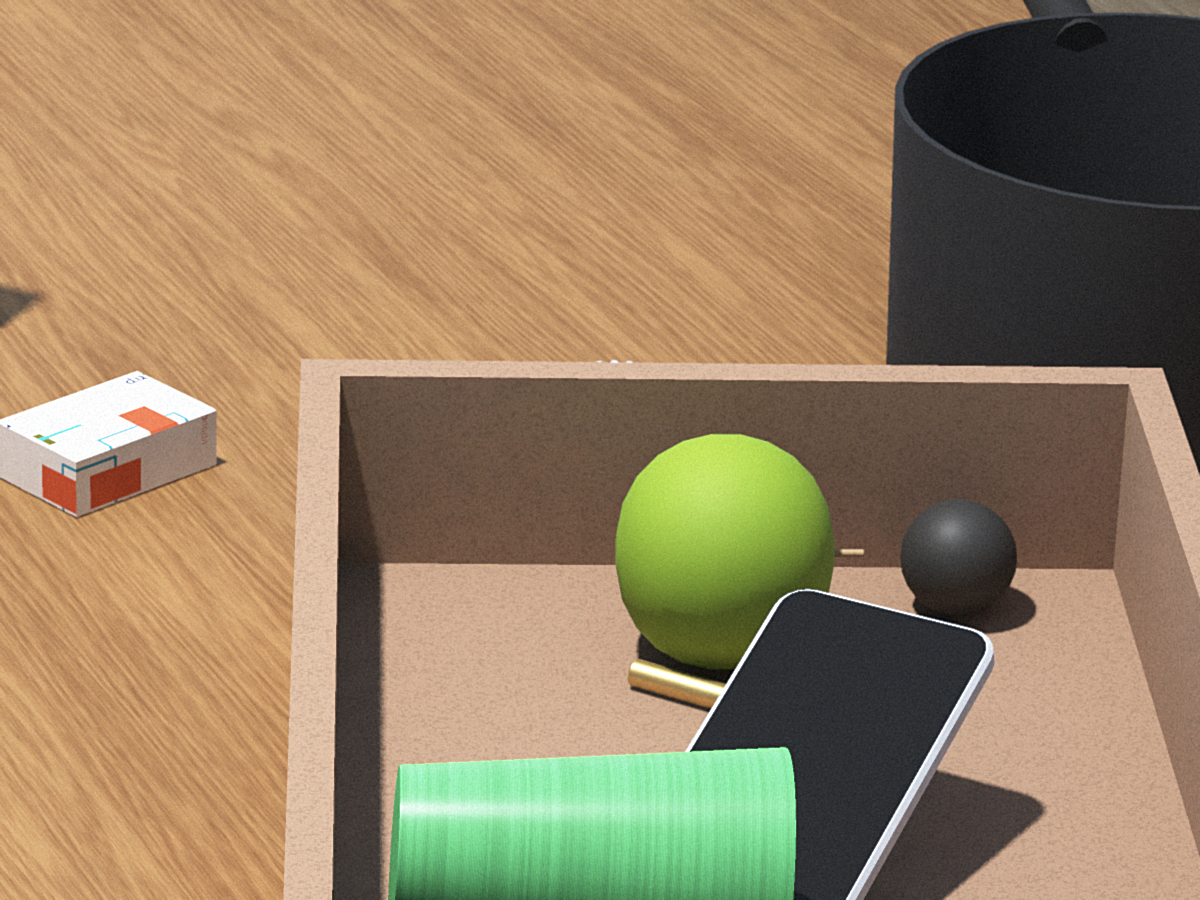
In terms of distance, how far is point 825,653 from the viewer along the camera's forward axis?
155.5cm

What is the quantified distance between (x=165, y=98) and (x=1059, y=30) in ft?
1.379

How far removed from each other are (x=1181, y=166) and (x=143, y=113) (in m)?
0.457

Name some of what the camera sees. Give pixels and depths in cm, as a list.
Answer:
- ball (958, 557): 167.3 cm

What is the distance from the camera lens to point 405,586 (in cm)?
170.4

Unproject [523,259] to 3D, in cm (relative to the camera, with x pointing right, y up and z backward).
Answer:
(-3.1, 7.7, -197.4)

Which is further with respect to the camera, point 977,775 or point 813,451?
point 813,451

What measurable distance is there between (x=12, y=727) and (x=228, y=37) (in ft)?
2.107

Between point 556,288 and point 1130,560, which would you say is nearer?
point 1130,560

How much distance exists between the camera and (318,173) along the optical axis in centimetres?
205.0

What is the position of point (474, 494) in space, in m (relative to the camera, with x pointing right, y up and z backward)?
(-0.044, -0.015, -1.710)

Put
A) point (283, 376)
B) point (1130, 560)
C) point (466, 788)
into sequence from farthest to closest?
point (283, 376)
point (1130, 560)
point (466, 788)

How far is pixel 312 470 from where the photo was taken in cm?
162.0

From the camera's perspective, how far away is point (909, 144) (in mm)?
1809

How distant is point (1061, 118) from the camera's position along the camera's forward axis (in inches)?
76.07

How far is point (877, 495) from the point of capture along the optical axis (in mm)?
1716

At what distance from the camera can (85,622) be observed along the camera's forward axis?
1.679 m

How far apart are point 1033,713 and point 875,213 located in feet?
1.433
